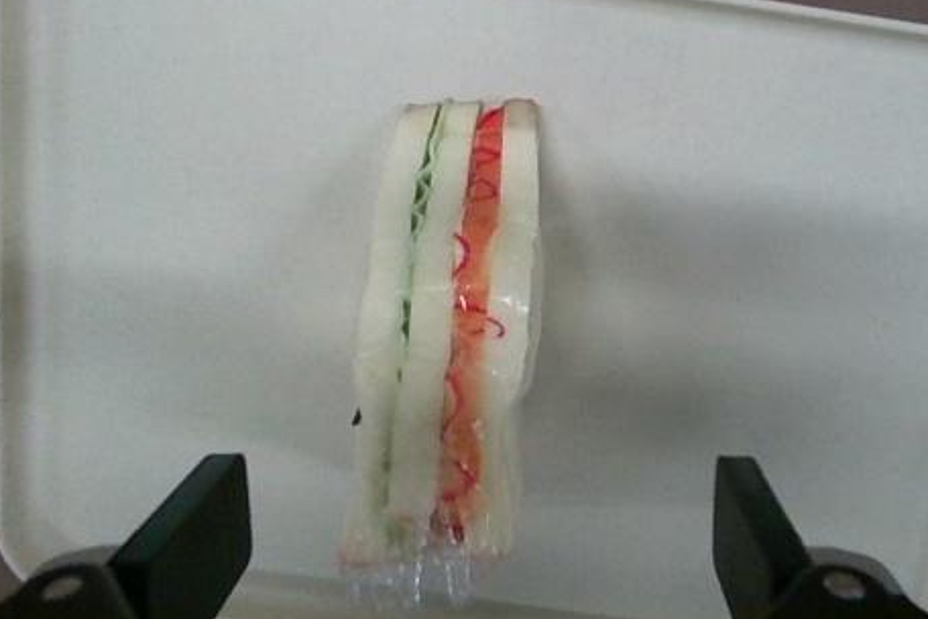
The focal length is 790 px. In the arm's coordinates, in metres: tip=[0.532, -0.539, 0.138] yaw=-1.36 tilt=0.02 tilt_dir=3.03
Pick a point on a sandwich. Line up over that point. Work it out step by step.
Sandwich: pixel (452, 347)
Where the gripper would land: (502, 372)
Offset right in the image ≈ -0.014 m
Offset up in the image ≈ 0.006 m
Image right, in the arm's axes = (cos(yaw), sin(yaw)) = (cos(-1.36), sin(-1.36)) = (0.209, -0.978)
Image up, in the arm's axes = (-sin(yaw), cos(yaw)) = (0.978, 0.209)
Move = offset right × image right + offset up × image up = -0.014 × (0.209, -0.978) + 0.006 × (0.978, 0.209) = (0.003, 0.015) m
Target = tip + move = (0.532, -0.539) + (0.003, 0.015) = (0.535, -0.524) m
Distance to move = √(0.003² + 0.015²) = 0.015 m
Already lined up (within 0.02 m)? 0.015 < 0.02, so yes
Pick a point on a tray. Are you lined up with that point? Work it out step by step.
Tray: pixel (867, 184)
Where the gripper would land: (502, 372)
Offset right in the image ≈ 0.127 m
Offset up in the image ≈ 0.039 m
Image right, in the arm's axes = (cos(yaw), sin(yaw)) = (cos(-1.36), sin(-1.36)) = (0.209, -0.978)
Image up, in the arm's axes = (-sin(yaw), cos(yaw)) = (0.978, 0.209)
Move = offset right × image right + offset up × image up = 0.127 × (0.209, -0.978) + 0.039 × (0.978, 0.209) = (0.065, -0.116) m
Target = tip + move = (0.532, -0.539) + (0.065, -0.116) = (0.597, -0.655) m
Distance to move = √(0.065² + (-0.116)²) = 0.133 m
Lined up (within 0.02 m)? 0.133 ≥ 0.02, so no
